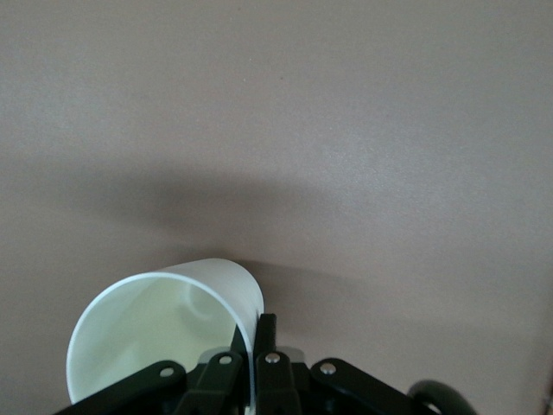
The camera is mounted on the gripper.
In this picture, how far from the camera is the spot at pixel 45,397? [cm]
roughly 22 cm
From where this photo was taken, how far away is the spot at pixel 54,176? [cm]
roughly 21 cm
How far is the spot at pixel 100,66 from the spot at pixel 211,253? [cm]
roughly 13 cm
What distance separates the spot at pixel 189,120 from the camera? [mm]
roughly 205 mm
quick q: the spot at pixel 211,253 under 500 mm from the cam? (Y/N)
Y
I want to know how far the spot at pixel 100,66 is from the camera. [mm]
roughly 205 mm
